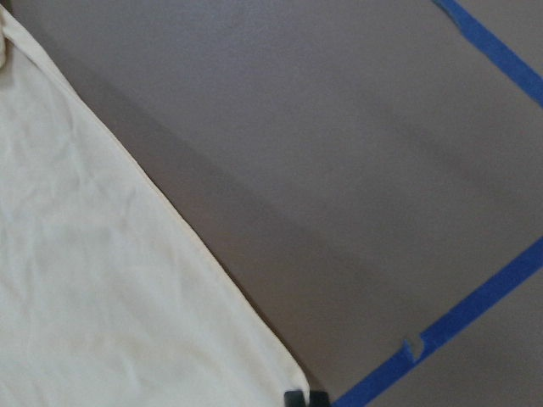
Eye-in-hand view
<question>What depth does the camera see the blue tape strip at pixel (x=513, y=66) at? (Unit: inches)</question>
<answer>7.5 inches</answer>
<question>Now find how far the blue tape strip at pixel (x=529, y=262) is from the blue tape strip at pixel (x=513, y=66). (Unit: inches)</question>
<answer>3.7 inches</answer>
